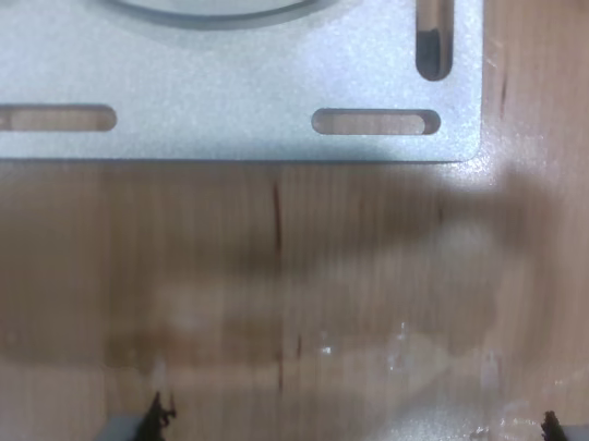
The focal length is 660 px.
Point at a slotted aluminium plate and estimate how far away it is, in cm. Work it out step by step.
Pixel: (239, 87)
Endpoints: (241, 31), (241, 158)
Size in the image = 158 - 31 = 127 px
Physical size: about 2.9 cm
Distance from the camera = focal length * physical size / size in the image = 660 * 2.9 / 127 = 15.1 cm
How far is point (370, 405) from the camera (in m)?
0.18
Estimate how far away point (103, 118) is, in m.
0.16
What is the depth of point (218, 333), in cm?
17.1
